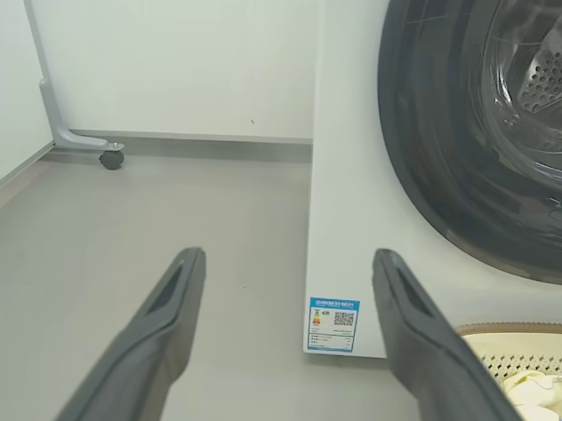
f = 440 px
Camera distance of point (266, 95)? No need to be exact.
1068 mm
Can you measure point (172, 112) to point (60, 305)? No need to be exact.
565 mm
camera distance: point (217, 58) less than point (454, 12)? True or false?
False
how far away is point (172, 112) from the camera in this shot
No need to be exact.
1117 mm
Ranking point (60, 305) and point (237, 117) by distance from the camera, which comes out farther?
Point (237, 117)
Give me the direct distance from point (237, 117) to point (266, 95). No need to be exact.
97 mm
